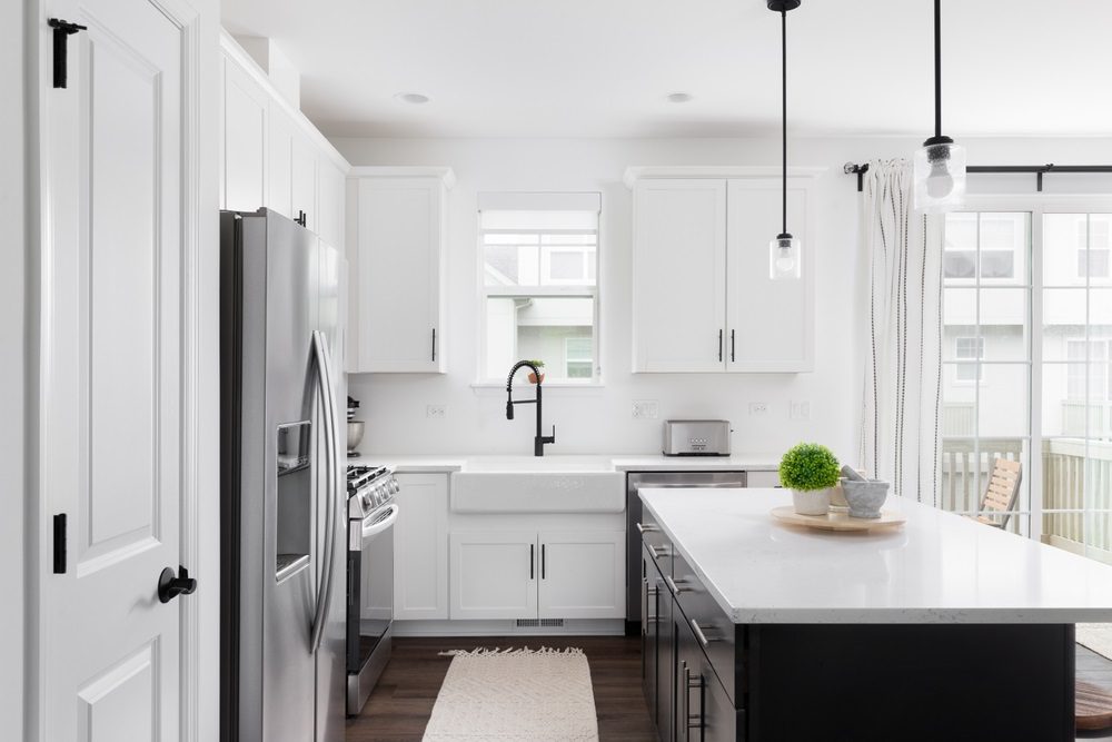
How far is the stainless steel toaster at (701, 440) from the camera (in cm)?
429.7
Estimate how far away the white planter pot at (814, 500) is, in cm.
221.7
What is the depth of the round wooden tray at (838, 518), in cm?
213.3
